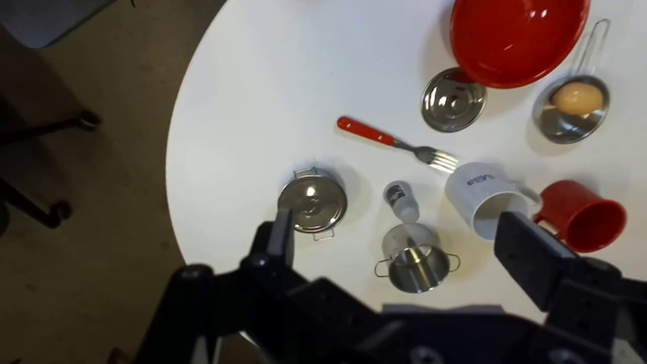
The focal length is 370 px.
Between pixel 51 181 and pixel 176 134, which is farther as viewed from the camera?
pixel 51 181

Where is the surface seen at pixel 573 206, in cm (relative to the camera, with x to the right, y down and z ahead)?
(36.2, 3.4, 53.9)

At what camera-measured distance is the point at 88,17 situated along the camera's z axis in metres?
0.388

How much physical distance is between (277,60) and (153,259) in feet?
4.421

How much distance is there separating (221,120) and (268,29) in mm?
141

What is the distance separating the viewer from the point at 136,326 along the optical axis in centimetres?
172.9

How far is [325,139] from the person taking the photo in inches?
21.48

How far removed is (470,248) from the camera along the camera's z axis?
0.647m

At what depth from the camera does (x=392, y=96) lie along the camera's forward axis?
523 mm

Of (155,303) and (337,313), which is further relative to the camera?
(155,303)

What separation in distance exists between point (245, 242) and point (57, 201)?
46.74 inches

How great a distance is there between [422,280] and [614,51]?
42.0cm

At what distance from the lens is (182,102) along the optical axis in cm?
51.7

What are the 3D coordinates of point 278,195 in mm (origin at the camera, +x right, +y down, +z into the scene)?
(-73, 19, 584)

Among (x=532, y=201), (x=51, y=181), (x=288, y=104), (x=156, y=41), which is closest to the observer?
(x=288, y=104)

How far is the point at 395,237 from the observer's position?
1.989 feet

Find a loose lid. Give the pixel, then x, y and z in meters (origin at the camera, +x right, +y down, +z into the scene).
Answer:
(453,100), at (0.181, -0.117, 0.524)

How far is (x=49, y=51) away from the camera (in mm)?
1182
